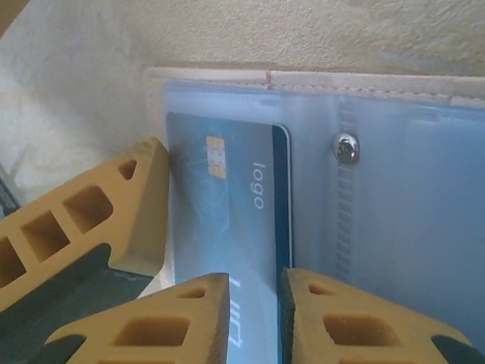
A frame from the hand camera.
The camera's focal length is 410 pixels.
**Question:** Going by the image alone, is the blue credit card at (x=229, y=165) on the right or the left of the card holder at (x=457, y=219)? Return JSON.
**Answer:** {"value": "left"}

**Question:** The card holder at (x=457, y=219) stays put while the blue credit card at (x=229, y=165) is moved to it. Is that move closer to the camera or farther from the camera? Return JSON.
**Answer:** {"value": "closer"}

